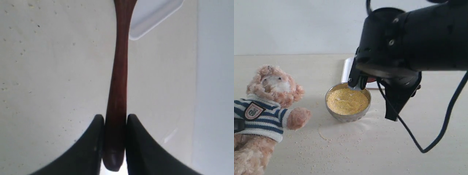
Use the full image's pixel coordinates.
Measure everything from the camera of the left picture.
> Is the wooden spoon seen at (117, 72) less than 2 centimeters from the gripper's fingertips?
No
